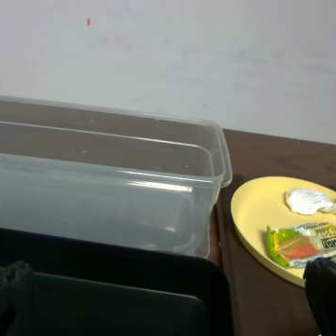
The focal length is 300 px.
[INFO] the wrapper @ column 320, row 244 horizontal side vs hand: right
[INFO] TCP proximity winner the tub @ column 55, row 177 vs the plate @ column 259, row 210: tub
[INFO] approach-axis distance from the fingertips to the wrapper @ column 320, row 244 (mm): 198
